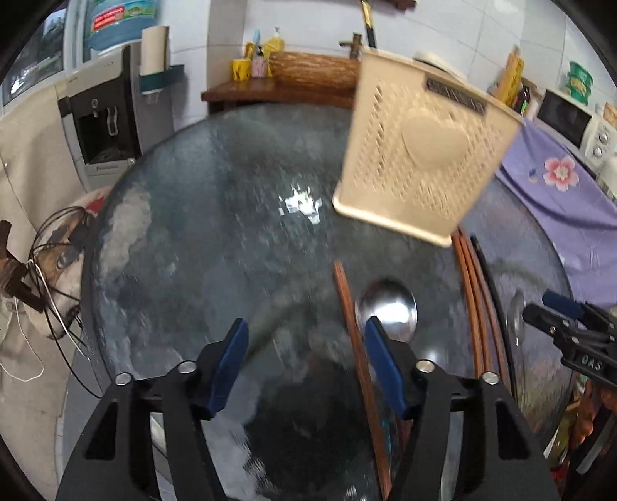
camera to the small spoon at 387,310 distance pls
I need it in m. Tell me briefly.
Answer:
That's 0.145 metres.
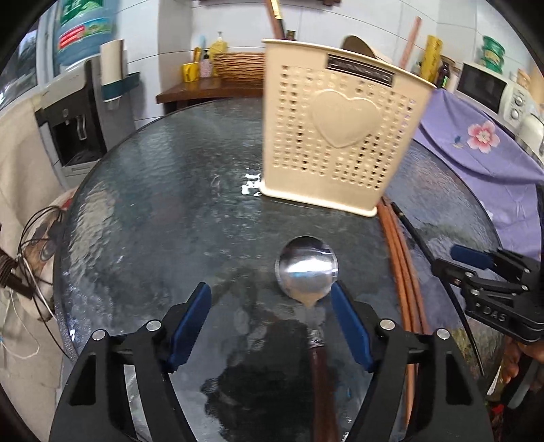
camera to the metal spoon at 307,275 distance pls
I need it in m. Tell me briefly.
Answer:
That's 0.142 metres.
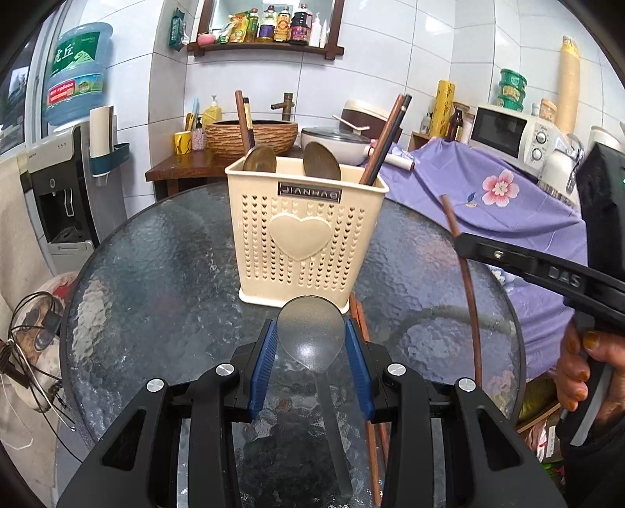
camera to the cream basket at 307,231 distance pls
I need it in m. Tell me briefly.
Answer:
That's 0.212 metres.
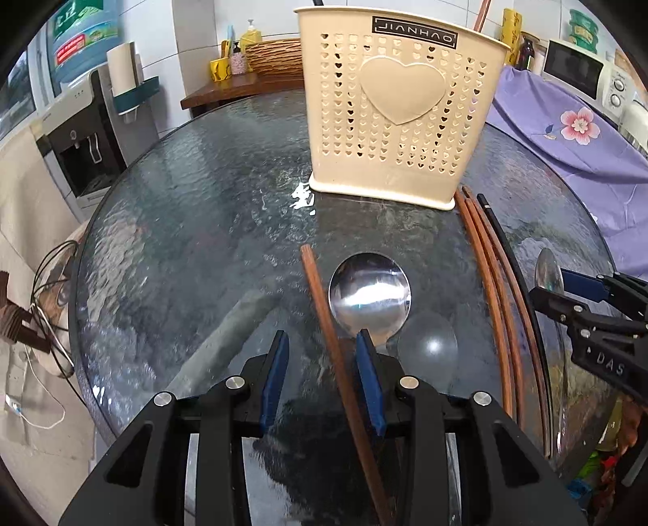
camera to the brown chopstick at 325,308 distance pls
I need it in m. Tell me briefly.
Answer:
That's 0.140 metres.
